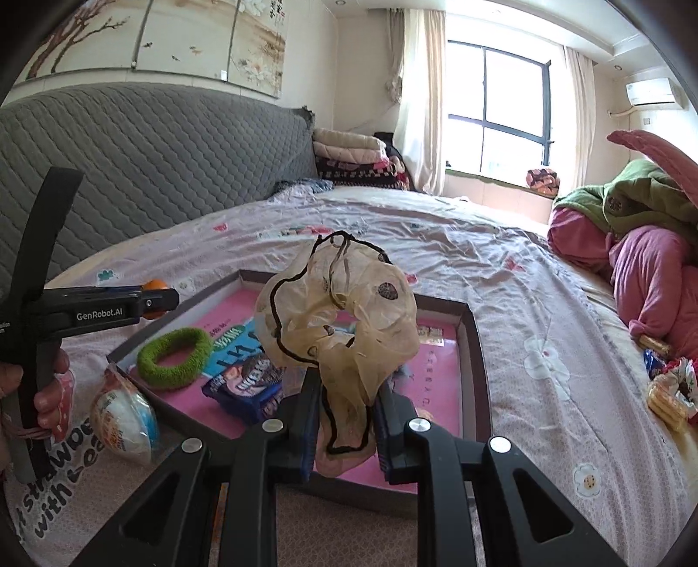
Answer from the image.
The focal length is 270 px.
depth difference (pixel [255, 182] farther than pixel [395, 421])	1.1 m
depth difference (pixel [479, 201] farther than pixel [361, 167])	0.7 m
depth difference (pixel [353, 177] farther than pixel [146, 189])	1.1 m
